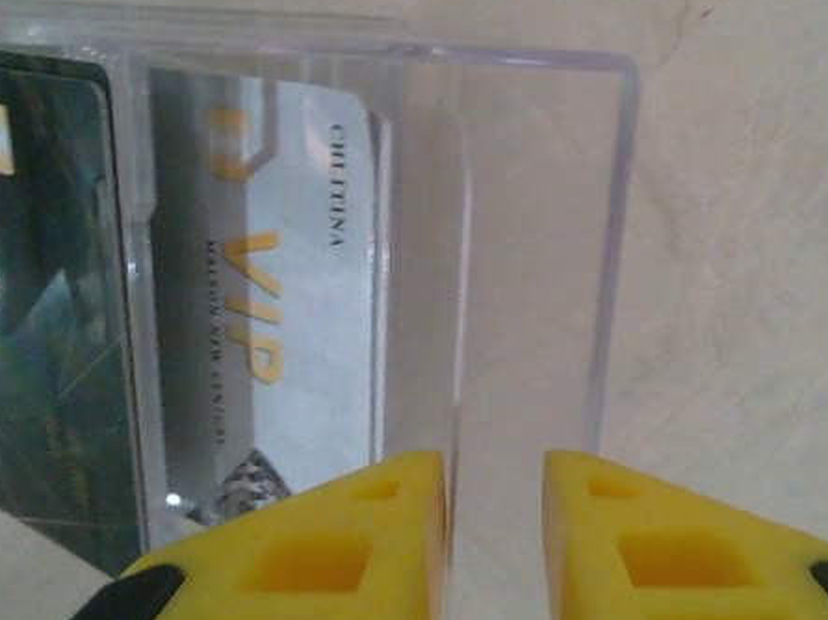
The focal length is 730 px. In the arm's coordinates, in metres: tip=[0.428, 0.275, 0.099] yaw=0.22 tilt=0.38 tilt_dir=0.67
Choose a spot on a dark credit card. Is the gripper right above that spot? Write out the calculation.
Dark credit card: pixel (12, 129)
Spot straight below the gripper: (371, 272)
Offset right in the image ≈ -0.058 m
Offset up in the image ≈ 0.043 m
Image right, in the arm's axes = (cos(yaw), sin(yaw)) = (cos(0.22), sin(0.22)) = (0.976, 0.218)
Image up, in the arm's axes = (-sin(yaw), cos(yaw)) = (-0.218, 0.976)
Move = offset right * image right + offset up * image up = -0.058 * (0.976, 0.218) + 0.043 * (-0.218, 0.976) = (-0.066, 0.029) m
New position = tip + move = (0.428, 0.275) + (-0.066, 0.029) = (0.362, 0.304) m
Distance to move = sqrt((-0.066)^2 + 0.029^2) = 0.072 m
Lined up (within 0.02 m)? 0.072 >= 0.02, so no
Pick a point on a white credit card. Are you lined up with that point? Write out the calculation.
White credit card: pixel (266, 227)
Spot straight below the gripper: (371, 272)
Offset right in the image ≈ -0.024 m
Offset up in the image ≈ 0.027 m
Image right, in the arm's axes = (cos(yaw), sin(yaw)) = (cos(0.22), sin(0.22)) = (0.976, 0.218)
Image up, in the arm's axes = (-sin(yaw), cos(yaw)) = (-0.218, 0.976)
Move = offset right * image right + offset up * image up = -0.024 * (0.976, 0.218) + 0.027 * (-0.218, 0.976) = (-0.029, 0.021) m
New position = tip + move = (0.428, 0.275) + (-0.029, 0.021) = (0.399, 0.296) m
Distance to move = sqrt((-0.029)^2 + 0.021^2) = 0.036 m
Lined up (within 0.02 m)? 0.036 >= 0.02, so no
